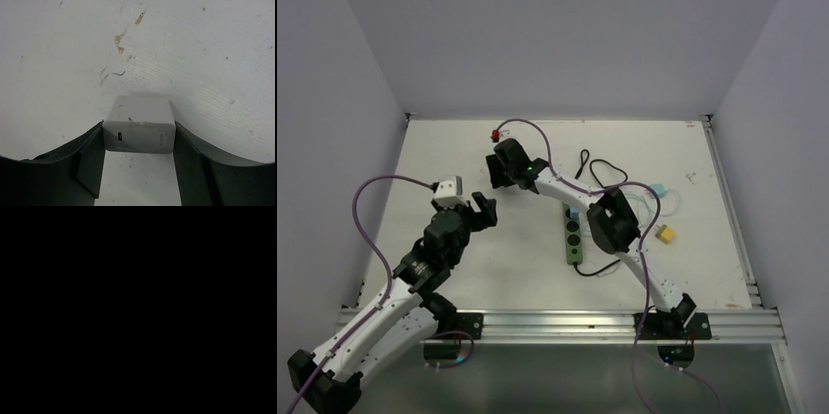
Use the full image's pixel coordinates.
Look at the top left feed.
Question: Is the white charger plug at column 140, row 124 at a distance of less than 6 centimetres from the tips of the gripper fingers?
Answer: yes

